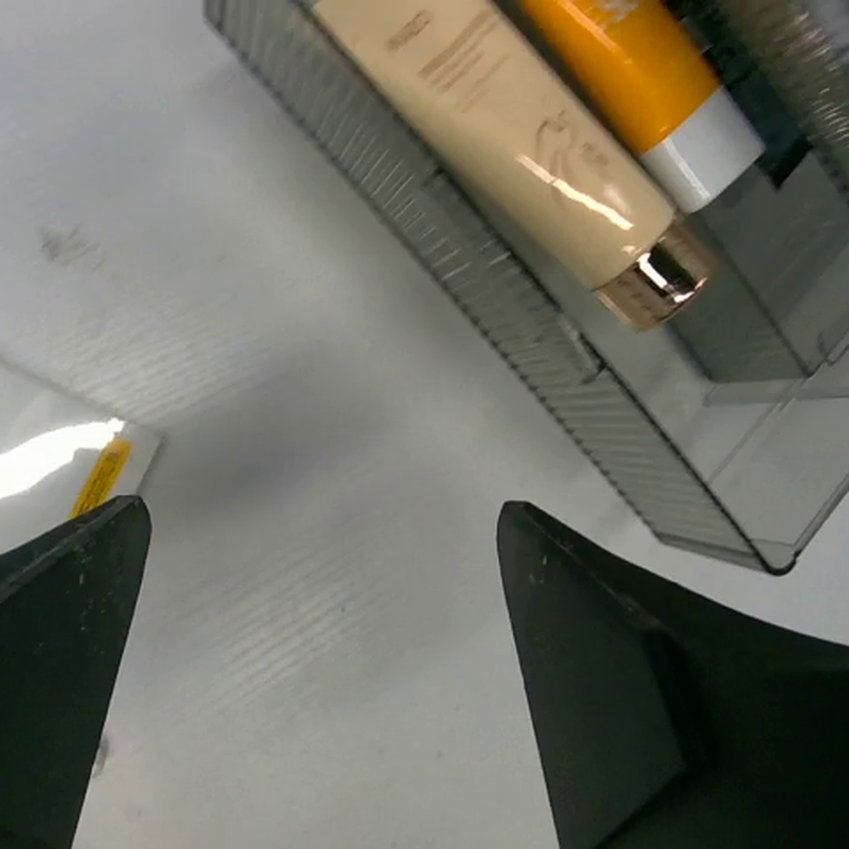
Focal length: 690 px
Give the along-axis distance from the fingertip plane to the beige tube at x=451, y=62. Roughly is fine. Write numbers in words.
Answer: thirteen centimetres
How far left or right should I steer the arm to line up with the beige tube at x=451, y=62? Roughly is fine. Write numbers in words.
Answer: right by four centimetres
